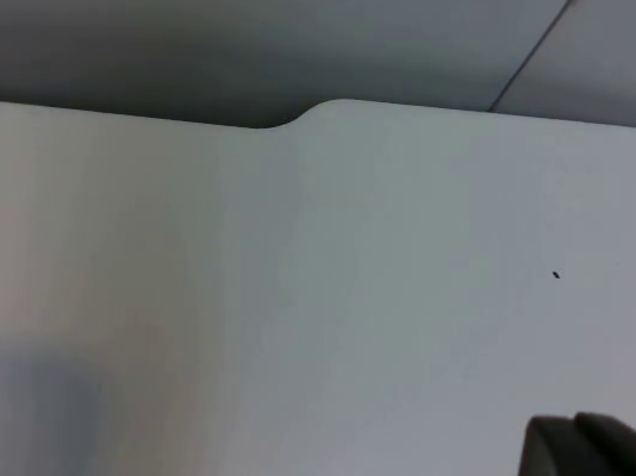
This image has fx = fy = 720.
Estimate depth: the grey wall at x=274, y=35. The camera sees the grey wall at x=274, y=35 at a depth of 49.2 cm.
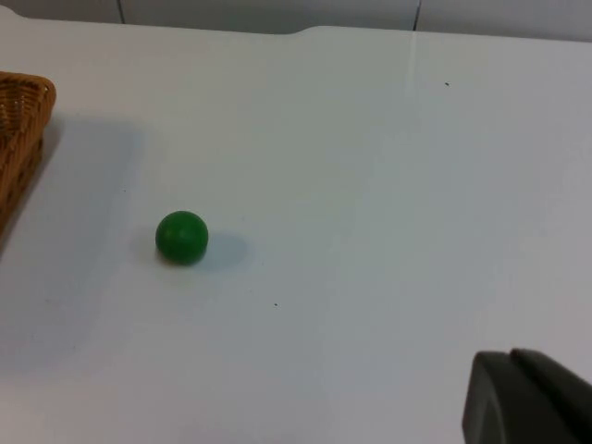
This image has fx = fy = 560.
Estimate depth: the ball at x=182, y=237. The camera sees the ball at x=182, y=237 at a depth of 45.3 cm.
